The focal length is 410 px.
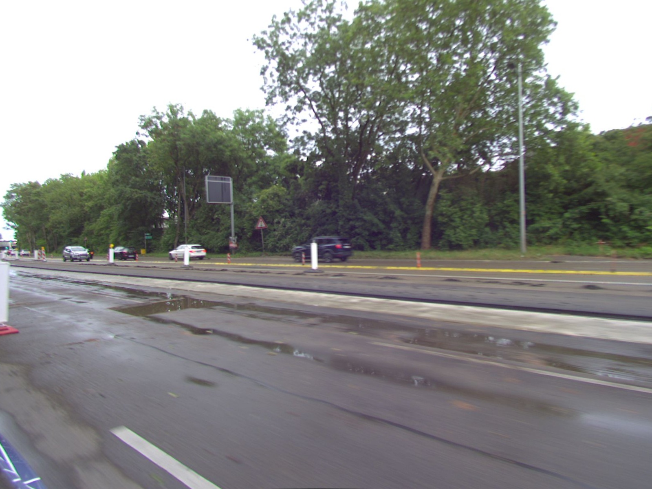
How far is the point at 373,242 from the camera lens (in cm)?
2985

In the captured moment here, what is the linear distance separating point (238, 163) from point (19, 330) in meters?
37.5

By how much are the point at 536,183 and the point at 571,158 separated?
7.28 ft

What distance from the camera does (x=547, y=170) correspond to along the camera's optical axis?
22104 mm

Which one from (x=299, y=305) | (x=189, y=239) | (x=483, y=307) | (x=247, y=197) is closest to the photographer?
(x=483, y=307)

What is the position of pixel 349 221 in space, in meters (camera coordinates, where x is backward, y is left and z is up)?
(-30.83, -1.80, 1.72)

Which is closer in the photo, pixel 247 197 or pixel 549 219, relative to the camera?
pixel 549 219

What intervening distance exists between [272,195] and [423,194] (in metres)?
14.1

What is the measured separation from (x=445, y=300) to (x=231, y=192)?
31.7 m

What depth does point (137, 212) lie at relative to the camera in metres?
55.3

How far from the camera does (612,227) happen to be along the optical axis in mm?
20887

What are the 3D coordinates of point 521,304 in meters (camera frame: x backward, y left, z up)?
(-8.37, -4.01, -1.19)

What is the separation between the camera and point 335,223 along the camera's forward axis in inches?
1244

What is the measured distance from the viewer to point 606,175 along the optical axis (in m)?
21.9

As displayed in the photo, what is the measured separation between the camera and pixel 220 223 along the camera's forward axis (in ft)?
141

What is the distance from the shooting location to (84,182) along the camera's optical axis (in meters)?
73.1

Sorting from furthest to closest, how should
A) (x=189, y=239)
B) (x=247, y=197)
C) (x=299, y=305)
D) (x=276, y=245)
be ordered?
(x=189, y=239), (x=247, y=197), (x=276, y=245), (x=299, y=305)

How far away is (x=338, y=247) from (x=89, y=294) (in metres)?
14.8

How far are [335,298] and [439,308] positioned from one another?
9.53 ft

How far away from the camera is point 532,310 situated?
8.04m

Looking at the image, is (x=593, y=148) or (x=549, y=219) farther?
(x=593, y=148)

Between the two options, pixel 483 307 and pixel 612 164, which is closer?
pixel 483 307

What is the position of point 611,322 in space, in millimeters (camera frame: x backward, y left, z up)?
(-6875, -4777, -1263)
